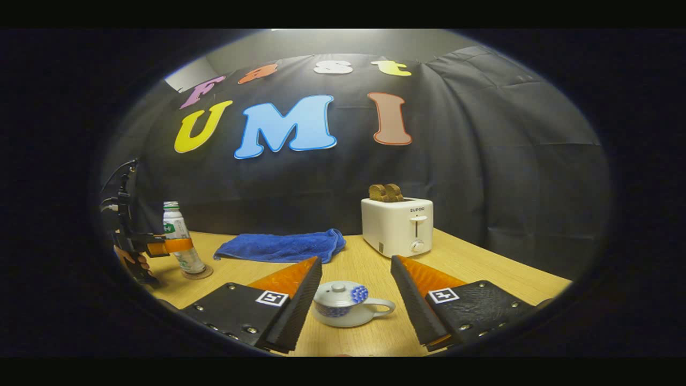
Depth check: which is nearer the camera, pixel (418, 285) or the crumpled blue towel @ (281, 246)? Pixel (418, 285)
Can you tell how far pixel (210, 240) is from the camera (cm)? 45.0 cm
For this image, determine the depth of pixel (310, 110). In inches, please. 18.0 in
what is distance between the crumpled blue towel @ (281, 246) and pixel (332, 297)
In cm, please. 29.1 cm
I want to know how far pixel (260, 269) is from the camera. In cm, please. 31.5 cm
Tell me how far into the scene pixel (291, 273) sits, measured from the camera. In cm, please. 11.1 cm
